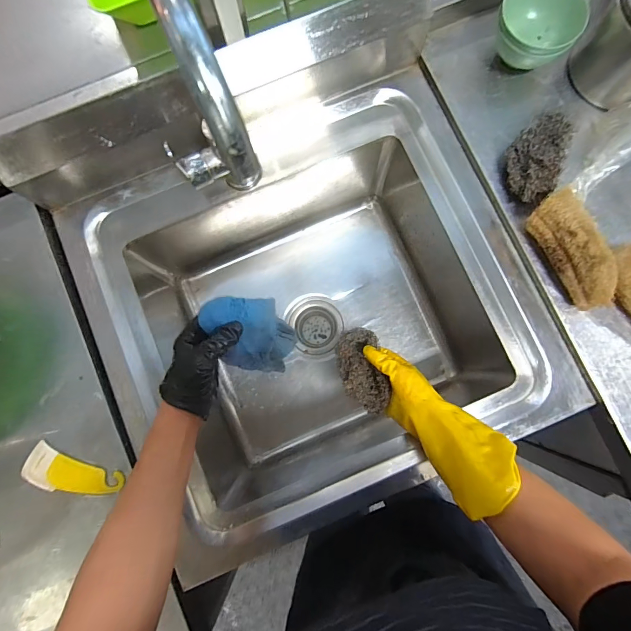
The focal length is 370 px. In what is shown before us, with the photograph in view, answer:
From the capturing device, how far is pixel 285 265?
0.77 metres

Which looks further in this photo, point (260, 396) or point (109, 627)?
point (260, 396)

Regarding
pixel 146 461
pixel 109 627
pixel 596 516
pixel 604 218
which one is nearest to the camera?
pixel 109 627

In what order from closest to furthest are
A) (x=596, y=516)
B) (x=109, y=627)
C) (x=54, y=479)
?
(x=109, y=627) → (x=54, y=479) → (x=596, y=516)

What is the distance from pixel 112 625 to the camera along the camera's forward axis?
11.07 inches

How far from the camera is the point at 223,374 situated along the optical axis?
2.394ft

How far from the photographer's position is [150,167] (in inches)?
21.11

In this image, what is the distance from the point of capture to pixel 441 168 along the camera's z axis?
546 mm

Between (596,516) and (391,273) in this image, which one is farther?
(596,516)

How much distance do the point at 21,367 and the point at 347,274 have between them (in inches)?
21.97

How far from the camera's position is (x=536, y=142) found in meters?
0.49

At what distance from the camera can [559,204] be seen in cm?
46.7

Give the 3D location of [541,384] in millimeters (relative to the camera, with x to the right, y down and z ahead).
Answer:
(312, 95, 504)

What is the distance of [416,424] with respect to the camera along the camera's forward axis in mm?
453

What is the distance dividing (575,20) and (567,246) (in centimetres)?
29.9

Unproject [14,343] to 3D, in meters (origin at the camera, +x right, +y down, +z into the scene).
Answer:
(-0.418, 0.038, 0.507)

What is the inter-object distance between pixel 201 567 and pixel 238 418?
274mm

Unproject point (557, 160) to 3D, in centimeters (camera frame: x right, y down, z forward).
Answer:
(32.5, -20.8, 49.0)

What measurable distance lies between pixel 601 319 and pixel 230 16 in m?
0.60

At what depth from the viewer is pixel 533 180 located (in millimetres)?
486

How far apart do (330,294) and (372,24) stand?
0.44 meters

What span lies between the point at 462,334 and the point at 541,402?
21.4 cm
